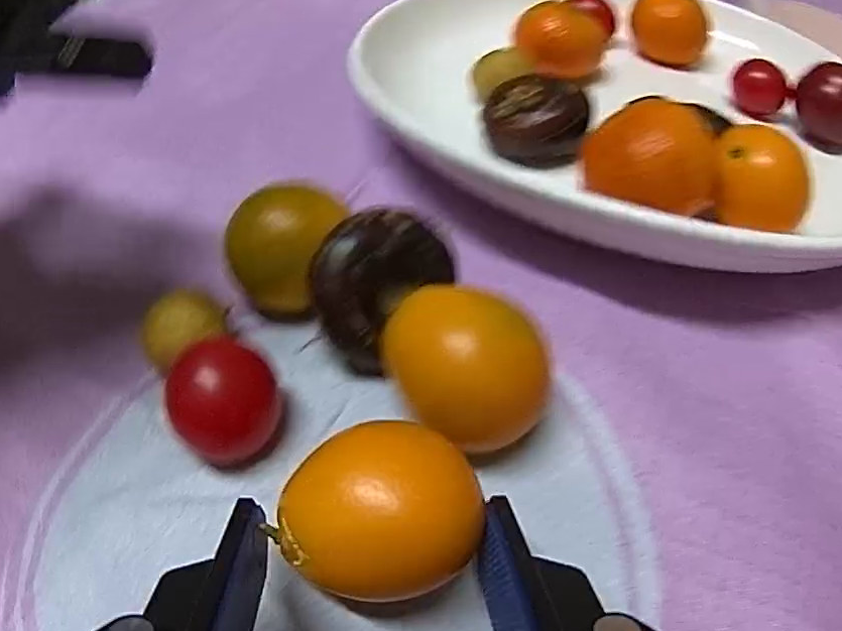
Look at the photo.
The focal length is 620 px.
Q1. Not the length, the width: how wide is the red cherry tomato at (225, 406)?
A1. 3.0 centimeters wide.

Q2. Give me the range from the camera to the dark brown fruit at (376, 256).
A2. About 15.6 centimeters.

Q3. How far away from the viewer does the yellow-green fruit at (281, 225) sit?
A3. Looks like 16.8 centimeters.

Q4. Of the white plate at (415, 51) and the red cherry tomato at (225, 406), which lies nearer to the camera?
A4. The red cherry tomato is nearer.

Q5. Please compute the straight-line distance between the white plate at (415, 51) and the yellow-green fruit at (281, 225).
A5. Approximately 15.4 centimeters.

